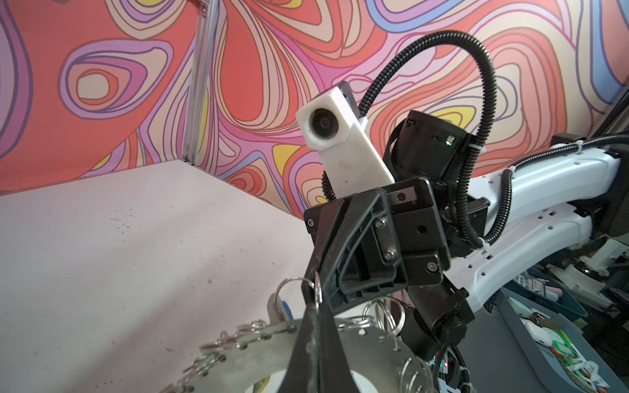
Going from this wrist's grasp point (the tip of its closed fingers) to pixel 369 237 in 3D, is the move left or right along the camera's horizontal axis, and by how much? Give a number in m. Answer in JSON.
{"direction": "right", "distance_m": 0.036}

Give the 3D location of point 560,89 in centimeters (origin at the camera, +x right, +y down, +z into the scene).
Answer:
(53.9, -21.4, 48.5)

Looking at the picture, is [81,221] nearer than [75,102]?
Yes

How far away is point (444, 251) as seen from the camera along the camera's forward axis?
0.149m

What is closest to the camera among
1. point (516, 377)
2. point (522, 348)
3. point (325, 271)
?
point (325, 271)

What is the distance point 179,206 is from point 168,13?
0.459 m

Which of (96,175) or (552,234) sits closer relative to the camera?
(552,234)

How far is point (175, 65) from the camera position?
0.627 m

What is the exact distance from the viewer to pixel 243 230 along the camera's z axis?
530mm

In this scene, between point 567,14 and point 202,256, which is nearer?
point 202,256

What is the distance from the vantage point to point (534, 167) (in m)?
0.291

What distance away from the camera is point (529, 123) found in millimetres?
515

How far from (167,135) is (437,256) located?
797 mm

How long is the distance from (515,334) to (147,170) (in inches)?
40.14

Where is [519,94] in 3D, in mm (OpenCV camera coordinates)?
(465, -212, 505)

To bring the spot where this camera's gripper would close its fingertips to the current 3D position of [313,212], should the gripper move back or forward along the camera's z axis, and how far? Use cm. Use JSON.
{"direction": "forward", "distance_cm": 8.8}

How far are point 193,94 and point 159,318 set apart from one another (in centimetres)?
63.6

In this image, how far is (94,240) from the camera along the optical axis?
14.55 inches

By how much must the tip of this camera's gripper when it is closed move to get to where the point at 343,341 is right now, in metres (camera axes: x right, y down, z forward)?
(0.013, 0.012, 0.005)

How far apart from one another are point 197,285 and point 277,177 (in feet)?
1.373

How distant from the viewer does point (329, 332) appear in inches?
2.96

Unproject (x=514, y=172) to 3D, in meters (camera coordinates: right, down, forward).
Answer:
(0.258, -0.026, 0.287)

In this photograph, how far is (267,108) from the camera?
2.213 feet

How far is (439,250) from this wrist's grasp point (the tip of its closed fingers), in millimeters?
102

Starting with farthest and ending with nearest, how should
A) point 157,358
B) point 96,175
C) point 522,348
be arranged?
1. point 96,175
2. point 522,348
3. point 157,358

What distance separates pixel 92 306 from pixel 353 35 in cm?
69.6

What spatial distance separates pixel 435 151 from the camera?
0.203m
